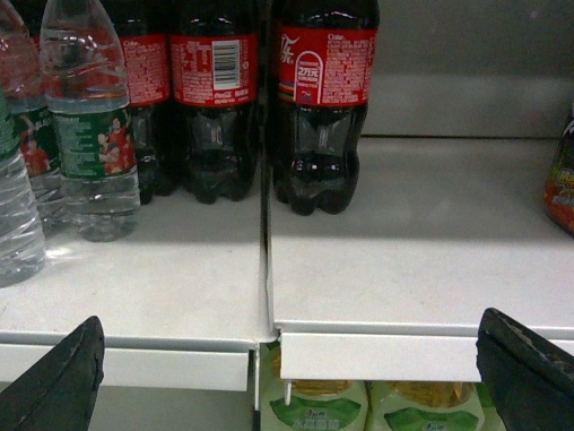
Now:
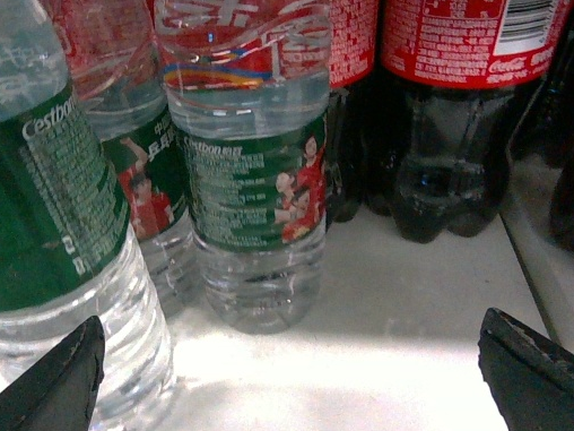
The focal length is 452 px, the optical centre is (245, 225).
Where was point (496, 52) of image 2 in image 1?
[215, 88]
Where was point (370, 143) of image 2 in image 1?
[175, 144]
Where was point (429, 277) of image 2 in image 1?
[208, 218]
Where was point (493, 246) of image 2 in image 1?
[248, 205]
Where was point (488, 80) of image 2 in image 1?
[215, 102]
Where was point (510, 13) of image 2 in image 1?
[216, 70]
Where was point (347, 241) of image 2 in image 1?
[165, 204]
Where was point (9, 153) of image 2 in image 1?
out of view
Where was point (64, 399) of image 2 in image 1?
on the gripper
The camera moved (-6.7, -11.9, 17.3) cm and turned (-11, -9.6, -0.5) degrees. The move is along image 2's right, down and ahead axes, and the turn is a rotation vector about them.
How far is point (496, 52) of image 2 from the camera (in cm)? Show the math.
In image 1: (215, 88)
Lens distortion: small
Without the rotation = (215, 88) rotated by (11, 9.6, 0.5) degrees = (294, -15)
Parallax in x = 294 - 496 = -202 px
Pixels from centre = 294 - 245 = 49 px
Depth = (focal length * move right - pixels from centre * move ahead) / parallax = (452 * (-6.7) - 49 * 17.3) / (-202) = (-3028.4 - 847.7) / (-202) = -3876.1 / (-202) = 19.2 cm
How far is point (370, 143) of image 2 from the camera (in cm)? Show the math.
In image 1: (175, 144)
Lens distortion: small
Without the rotation = (175, 144) rotated by (11, 9.6, 0.5) degrees = (251, 51)
Parallax in x = 251 - 370 = -119 px
Pixels from centre = 251 - 245 = 6 px
Depth = (focal length * move right - pixels from centre * move ahead) / parallax = (452 * (-6.7) - 6 * 17.3) / (-119) = (-3028.4 - 103.8) / (-119) = -3132.2 / (-119) = 26.3 cm
